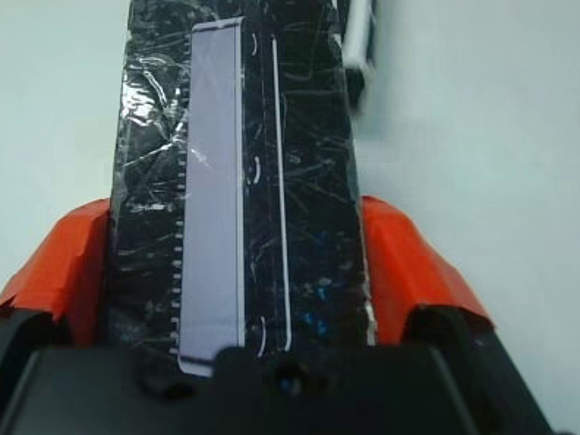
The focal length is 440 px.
Compared with pixel (194, 84), pixel (501, 248) is farther from the lens by 32 mm.
Measured in 3D, the distance from pixel (440, 47) to pixel (397, 161) is 74 mm.
The range from the camera to pixel (397, 161) is 171 mm.
Pixel (473, 40) appears at a camera distance of 215 mm.
From where the picture was taken, pixel (440, 47) is about 213 mm away.
The camera is separated from pixel (22, 158) by 174 mm.
From the viewpoint of this photo, pixel (273, 59) is 122 mm away.
